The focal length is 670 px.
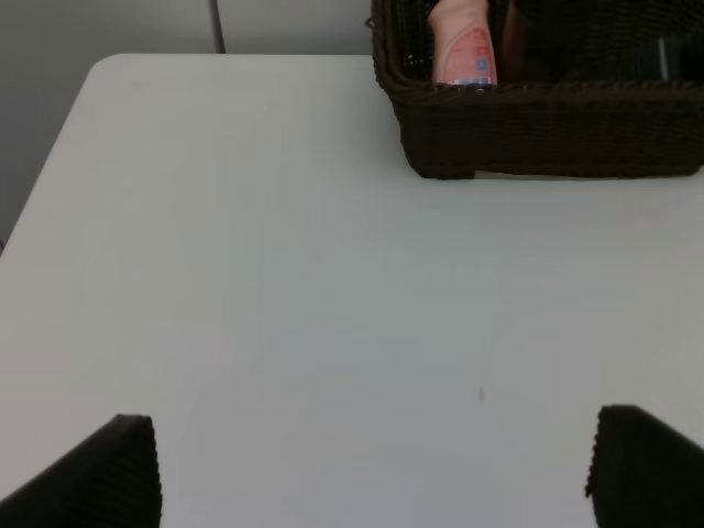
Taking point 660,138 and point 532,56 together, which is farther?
point 532,56

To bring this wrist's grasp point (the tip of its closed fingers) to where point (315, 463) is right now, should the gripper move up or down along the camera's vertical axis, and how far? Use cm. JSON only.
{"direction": "down", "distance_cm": 8.2}

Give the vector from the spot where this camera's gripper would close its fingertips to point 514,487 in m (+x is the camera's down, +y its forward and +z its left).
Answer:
(0.093, 0.251, -0.084)

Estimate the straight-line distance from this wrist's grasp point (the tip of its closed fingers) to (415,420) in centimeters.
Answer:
28.7

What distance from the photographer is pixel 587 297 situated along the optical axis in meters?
0.46

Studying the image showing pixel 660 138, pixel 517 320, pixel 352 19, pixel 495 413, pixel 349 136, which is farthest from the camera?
pixel 352 19

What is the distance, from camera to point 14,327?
0.45m

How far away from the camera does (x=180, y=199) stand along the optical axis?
530 millimetres

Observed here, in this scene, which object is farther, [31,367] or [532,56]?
[532,56]

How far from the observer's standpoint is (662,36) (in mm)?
601

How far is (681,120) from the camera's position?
1.570ft

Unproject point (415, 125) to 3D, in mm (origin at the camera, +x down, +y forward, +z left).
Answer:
(-105, 492, -42)

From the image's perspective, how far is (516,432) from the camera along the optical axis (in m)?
0.40

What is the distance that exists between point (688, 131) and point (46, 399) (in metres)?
0.47

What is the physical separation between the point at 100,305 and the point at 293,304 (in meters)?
0.13

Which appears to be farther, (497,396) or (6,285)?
(6,285)

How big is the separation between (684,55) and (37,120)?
26.23 inches

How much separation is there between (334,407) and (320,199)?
18.7 centimetres

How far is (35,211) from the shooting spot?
1.709 feet

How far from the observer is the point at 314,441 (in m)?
0.39

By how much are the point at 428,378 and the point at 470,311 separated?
0.204ft

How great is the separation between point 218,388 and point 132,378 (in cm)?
5.5

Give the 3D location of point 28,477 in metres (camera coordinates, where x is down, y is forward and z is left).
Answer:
(0.119, 0.381, 0.187)

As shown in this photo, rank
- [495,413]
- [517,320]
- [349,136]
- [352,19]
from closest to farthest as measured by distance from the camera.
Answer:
[495,413] → [517,320] → [349,136] → [352,19]

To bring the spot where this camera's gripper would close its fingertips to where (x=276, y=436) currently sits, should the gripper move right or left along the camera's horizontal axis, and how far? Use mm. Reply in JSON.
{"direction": "left", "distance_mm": 52}

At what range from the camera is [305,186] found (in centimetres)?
54.1

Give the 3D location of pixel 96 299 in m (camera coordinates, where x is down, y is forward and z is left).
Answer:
(0.022, 0.464, 0.181)
